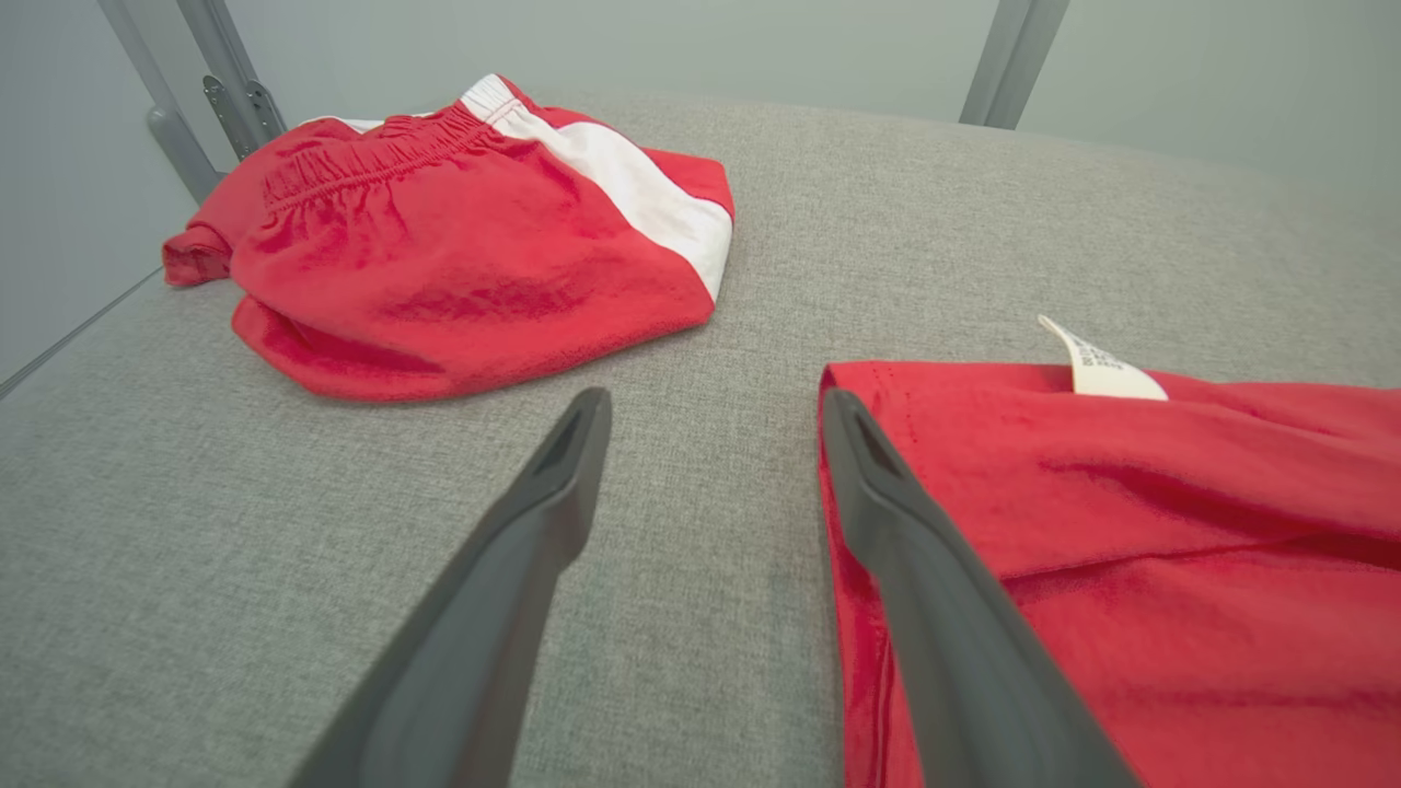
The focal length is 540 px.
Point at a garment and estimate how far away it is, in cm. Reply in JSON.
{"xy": [469, 244], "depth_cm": 16.9}
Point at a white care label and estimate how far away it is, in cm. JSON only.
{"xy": [1107, 379], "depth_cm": 14.3}
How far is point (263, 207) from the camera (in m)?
0.210
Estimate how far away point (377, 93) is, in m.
0.730
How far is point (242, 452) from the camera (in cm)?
16.3
